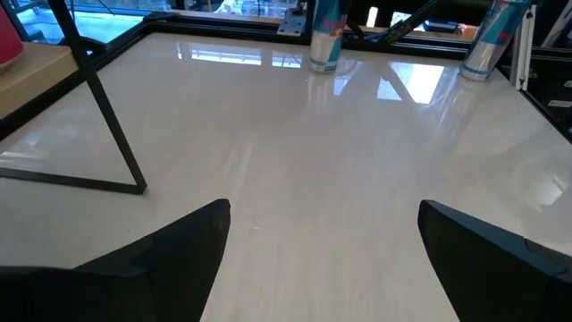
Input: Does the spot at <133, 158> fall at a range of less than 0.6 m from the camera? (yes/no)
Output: Yes
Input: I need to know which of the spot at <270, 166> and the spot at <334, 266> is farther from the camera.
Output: spot at <270, 166>
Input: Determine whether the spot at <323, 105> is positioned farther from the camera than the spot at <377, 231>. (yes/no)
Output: Yes
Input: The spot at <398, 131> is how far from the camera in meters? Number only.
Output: 0.399
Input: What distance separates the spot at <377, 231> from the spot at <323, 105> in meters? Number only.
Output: 0.225
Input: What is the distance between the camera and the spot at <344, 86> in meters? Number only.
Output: 0.488
